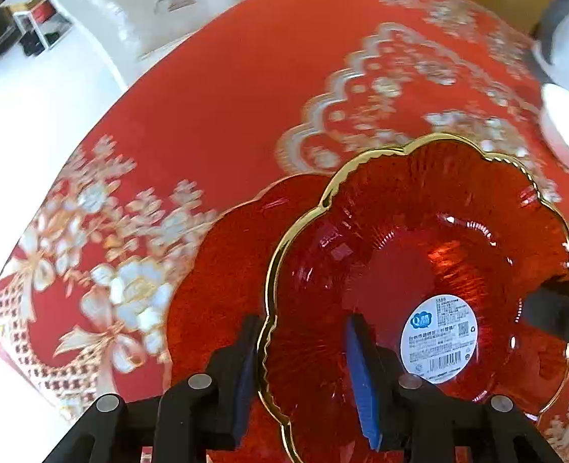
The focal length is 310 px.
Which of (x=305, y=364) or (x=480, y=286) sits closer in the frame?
(x=305, y=364)

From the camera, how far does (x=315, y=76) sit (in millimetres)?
271

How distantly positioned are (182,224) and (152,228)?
23 mm

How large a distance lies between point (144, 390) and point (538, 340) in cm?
23.9

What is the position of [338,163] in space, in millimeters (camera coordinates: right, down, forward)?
(42, -53, 237)

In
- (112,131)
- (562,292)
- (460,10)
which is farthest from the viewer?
(460,10)

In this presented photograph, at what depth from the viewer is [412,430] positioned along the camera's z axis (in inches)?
2.28

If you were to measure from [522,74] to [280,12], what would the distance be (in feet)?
1.157

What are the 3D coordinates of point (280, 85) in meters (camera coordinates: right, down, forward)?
(-0.005, -0.133, 0.264)

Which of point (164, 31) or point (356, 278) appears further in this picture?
point (164, 31)

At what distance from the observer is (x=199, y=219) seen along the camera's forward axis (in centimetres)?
21.7

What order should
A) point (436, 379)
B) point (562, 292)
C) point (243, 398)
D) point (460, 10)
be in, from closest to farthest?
point (243, 398) < point (562, 292) < point (436, 379) < point (460, 10)

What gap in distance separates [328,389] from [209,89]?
0.259 m

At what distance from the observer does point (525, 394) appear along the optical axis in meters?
0.105

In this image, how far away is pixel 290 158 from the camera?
0.237 m

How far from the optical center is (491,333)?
0.413 feet

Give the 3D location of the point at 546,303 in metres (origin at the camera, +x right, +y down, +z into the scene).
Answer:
(0.115, 0.030, 0.099)

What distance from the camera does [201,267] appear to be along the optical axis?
0.161 meters

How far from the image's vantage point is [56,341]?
18.0 centimetres

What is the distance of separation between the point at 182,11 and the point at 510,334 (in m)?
0.746

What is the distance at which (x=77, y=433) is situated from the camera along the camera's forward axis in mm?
51

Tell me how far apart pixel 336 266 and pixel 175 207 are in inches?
5.67

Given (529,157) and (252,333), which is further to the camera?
(529,157)
